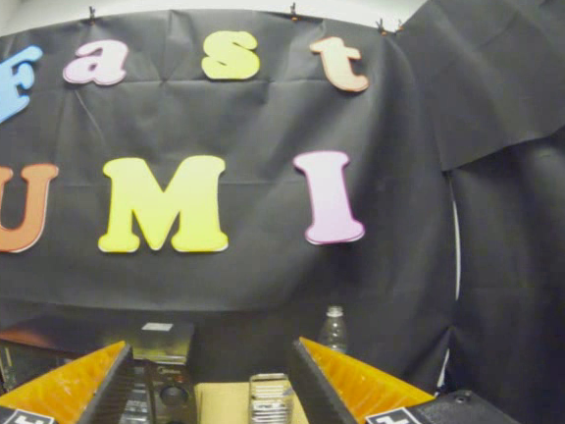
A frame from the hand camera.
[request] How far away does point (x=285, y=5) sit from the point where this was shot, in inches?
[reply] 43.3 inches
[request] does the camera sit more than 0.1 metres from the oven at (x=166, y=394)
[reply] yes
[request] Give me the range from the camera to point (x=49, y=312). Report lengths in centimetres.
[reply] 64.5 centimetres
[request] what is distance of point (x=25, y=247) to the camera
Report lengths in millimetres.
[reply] 668 millimetres
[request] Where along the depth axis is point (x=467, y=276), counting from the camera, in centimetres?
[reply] 87.3 centimetres
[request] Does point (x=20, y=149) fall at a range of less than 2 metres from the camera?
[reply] yes
